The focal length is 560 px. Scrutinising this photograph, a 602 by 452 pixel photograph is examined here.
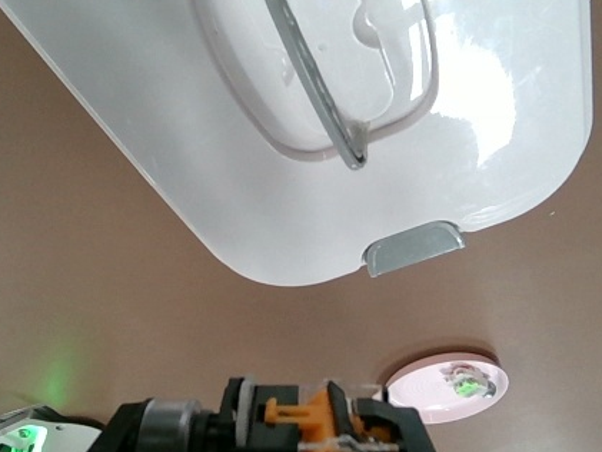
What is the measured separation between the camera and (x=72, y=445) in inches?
31.99

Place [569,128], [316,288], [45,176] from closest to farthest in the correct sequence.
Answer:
[569,128] → [45,176] → [316,288]

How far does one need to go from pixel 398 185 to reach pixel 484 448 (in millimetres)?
848

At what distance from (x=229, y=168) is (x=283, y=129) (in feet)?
0.13

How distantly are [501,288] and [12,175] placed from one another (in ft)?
1.72

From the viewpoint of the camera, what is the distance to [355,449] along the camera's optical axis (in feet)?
0.41

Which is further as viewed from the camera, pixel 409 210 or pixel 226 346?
pixel 226 346

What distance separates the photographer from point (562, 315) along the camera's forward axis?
0.69 m

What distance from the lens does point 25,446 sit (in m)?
0.81

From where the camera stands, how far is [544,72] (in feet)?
0.89

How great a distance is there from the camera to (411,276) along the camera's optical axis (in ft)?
2.02

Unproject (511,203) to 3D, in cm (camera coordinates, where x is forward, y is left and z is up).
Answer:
(33.2, -12.6, 1.3)

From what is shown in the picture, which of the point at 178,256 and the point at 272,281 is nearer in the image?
the point at 272,281

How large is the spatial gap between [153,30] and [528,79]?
18.1 cm

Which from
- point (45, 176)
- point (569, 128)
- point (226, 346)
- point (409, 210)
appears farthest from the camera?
point (226, 346)

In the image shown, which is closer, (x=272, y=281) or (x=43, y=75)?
(x=272, y=281)

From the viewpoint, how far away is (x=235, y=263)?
36.2 centimetres

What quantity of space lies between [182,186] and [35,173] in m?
0.23

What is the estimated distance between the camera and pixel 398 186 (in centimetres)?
31.8

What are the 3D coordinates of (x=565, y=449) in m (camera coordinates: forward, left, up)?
(1.029, -0.500, -0.423)

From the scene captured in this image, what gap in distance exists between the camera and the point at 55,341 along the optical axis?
66.3 centimetres

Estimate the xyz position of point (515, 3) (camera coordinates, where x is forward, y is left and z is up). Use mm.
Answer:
(247, -96, 99)

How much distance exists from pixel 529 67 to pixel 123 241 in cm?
40.7
